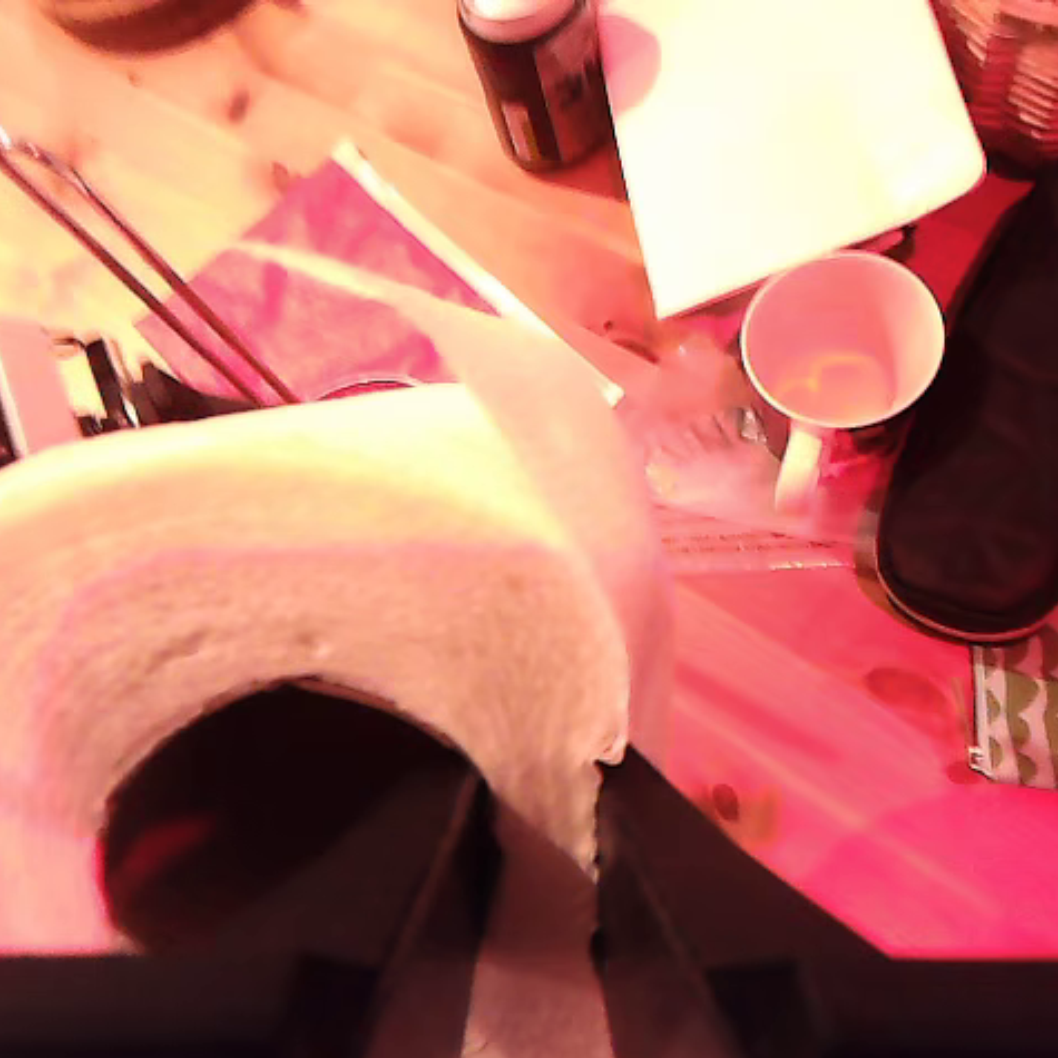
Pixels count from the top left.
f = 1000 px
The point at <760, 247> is 7.2 centimeters above the tabletop.
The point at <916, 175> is 9.2 centimeters above the tabletop.
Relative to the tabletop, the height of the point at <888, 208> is 8.6 centimeters.
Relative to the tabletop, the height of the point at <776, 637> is 0.0 centimeters.
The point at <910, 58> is 10.0 centimeters above the tabletop.
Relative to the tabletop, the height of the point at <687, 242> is 6.2 centimeters.
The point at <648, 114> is 6.0 centimeters above the tabletop.
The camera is 48.2 centimeters above the tabletop.
